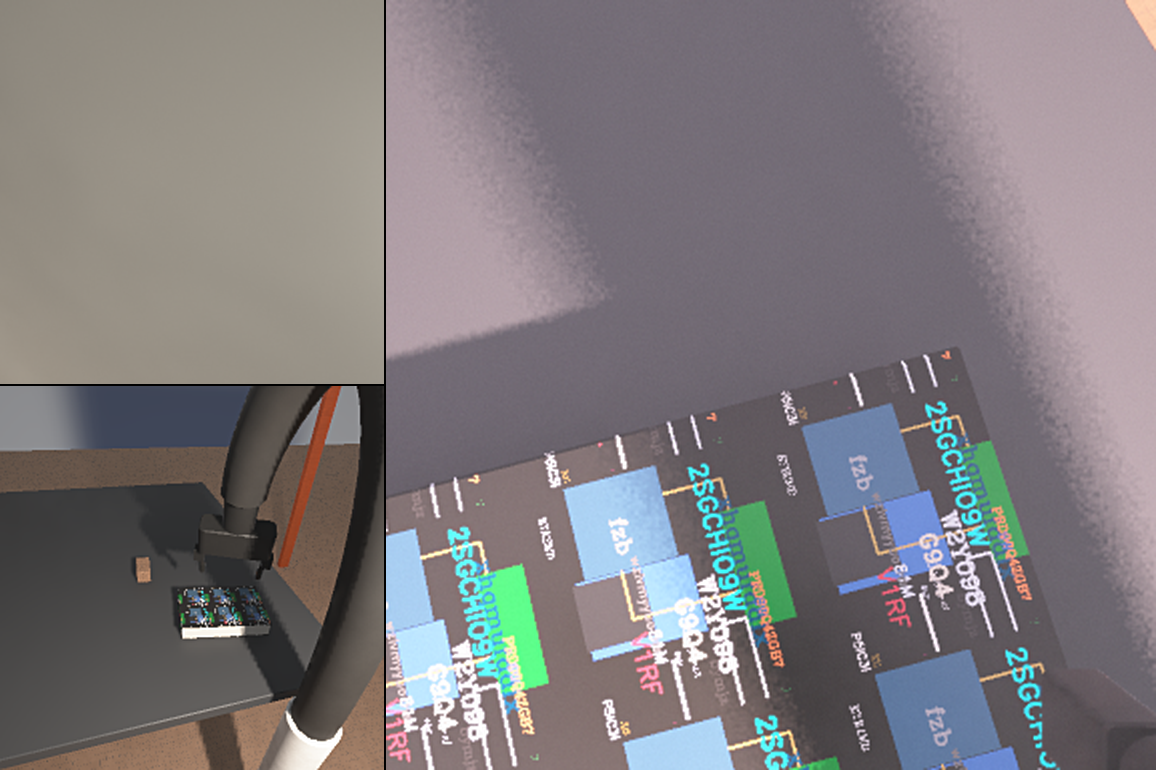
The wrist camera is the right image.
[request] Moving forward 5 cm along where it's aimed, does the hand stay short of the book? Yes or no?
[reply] yes
